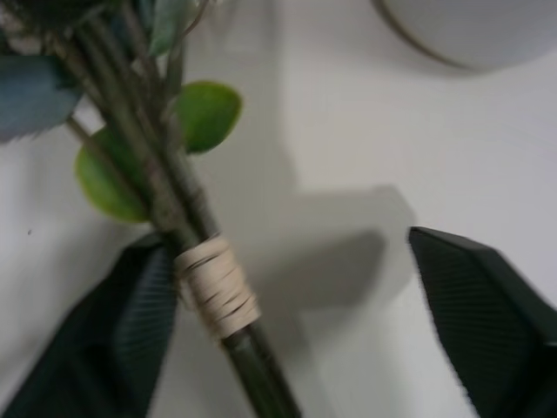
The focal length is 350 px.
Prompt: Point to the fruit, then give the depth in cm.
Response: not visible

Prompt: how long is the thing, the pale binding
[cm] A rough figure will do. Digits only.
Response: 2

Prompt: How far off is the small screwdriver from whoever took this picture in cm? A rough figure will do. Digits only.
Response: no small screwdriver visible

